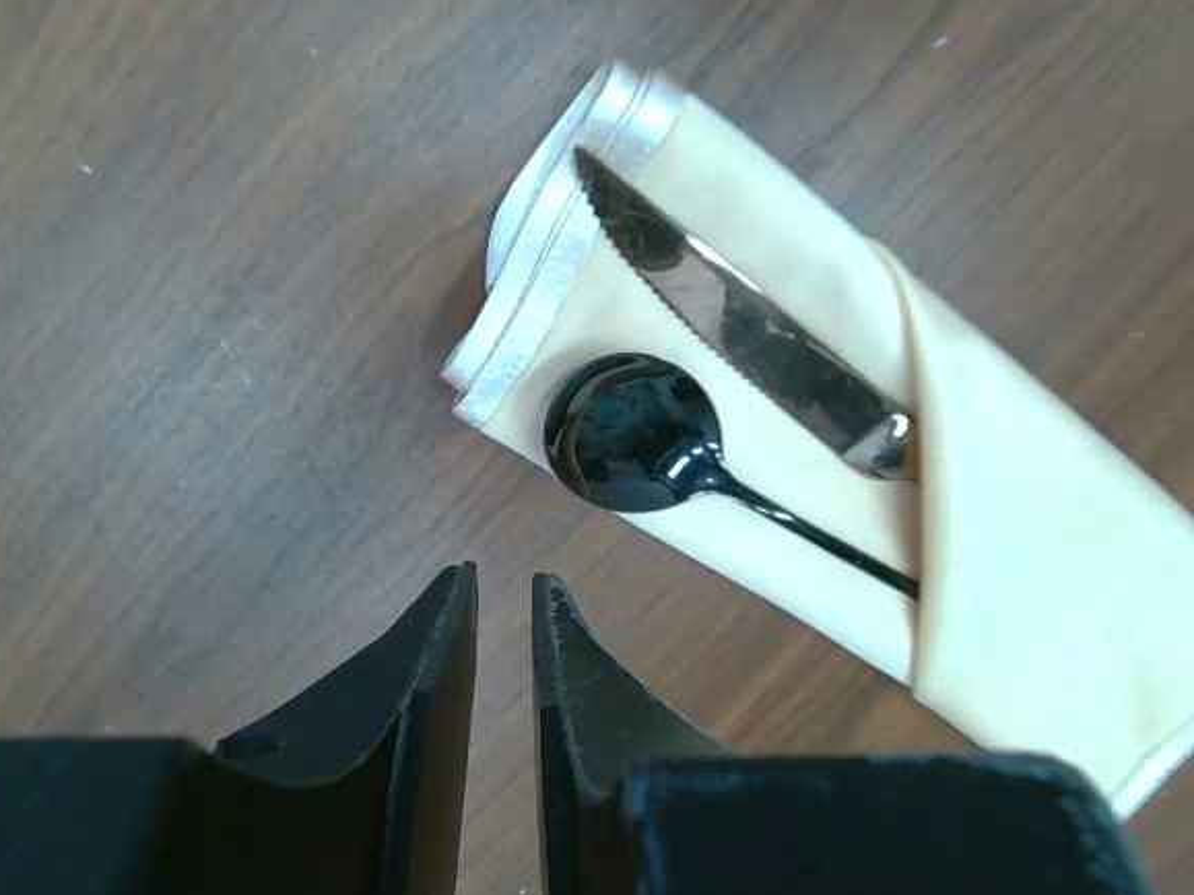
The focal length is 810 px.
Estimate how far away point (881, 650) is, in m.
0.227
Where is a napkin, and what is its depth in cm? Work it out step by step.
Location: (1044, 640)
Opposite edges: (770, 599), (950, 310)
Apparent span = √((950 − 770)² + (599 − 310)²) = 340 px
Real span ≈ 8.7 cm
Distance from the camera = focal length × real span / apparent span = 810 × 8.7 / 340 = 20.7 cm
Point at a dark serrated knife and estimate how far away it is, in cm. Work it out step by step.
Location: (720, 302)
Opposite edges: (715, 350), (764, 293)
Apparent span = √((764 − 715)² + (350 − 293)²) = 75 px
Real span ≈ 1.8 cm
Distance from the camera = focal length × real span / apparent span = 810 × 1.8 / 75 = 19.4 cm
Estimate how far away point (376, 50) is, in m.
0.181
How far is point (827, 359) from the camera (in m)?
0.202
